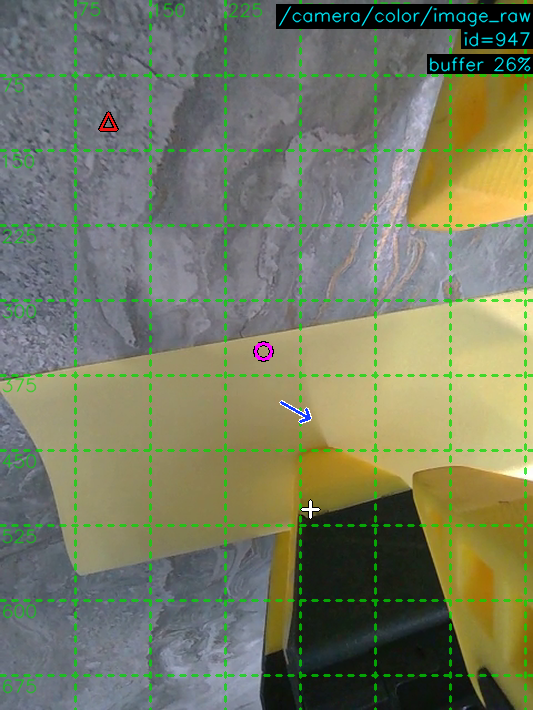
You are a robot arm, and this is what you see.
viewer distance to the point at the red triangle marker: 8.9cm.
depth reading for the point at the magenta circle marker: 13.9cm.
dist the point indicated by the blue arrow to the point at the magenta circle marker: 3.7cm.
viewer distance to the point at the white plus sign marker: 12.6cm.
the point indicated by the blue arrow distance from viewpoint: 16.1cm.
